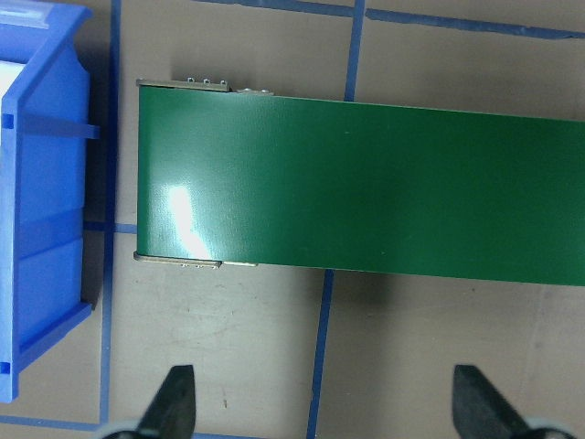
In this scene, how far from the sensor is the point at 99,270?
0.46m

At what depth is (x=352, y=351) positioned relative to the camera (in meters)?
0.48

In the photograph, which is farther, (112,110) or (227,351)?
(227,351)

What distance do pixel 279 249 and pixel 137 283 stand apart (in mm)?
179

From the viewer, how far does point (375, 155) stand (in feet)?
1.22

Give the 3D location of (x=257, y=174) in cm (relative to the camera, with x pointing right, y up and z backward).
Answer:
(-3.3, 4.1, -37.3)

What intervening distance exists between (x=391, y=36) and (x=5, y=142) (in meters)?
0.35

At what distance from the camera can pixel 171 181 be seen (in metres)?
0.37

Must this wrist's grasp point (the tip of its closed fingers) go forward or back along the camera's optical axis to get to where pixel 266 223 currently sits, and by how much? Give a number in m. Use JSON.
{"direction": "forward", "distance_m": 0.219}

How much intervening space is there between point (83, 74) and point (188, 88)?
12.1 cm

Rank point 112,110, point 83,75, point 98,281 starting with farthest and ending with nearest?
point 98,281 > point 112,110 > point 83,75

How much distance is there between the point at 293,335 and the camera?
1.549ft

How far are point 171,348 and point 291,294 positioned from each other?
0.15 m

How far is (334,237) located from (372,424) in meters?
0.25

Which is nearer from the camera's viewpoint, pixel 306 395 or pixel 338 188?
pixel 338 188

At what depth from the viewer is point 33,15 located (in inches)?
13.96

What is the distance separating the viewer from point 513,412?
114 mm

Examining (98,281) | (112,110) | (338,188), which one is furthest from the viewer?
(98,281)

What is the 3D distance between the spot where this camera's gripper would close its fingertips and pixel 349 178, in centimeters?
23.7

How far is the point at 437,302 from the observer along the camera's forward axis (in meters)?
0.47

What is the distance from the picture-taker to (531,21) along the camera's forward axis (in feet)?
1.39

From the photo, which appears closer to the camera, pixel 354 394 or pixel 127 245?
pixel 127 245

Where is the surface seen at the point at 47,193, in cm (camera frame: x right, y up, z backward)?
(-21.2, 2.4, -36.2)

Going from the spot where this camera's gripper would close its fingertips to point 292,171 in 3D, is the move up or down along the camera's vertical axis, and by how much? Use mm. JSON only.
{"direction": "up", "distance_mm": 101}

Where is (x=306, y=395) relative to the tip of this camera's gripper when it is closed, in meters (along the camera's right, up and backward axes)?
(0.001, -0.142, -0.324)

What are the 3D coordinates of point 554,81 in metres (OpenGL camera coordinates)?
(0.266, 0.143, -0.433)

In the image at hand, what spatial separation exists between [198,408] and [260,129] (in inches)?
12.85
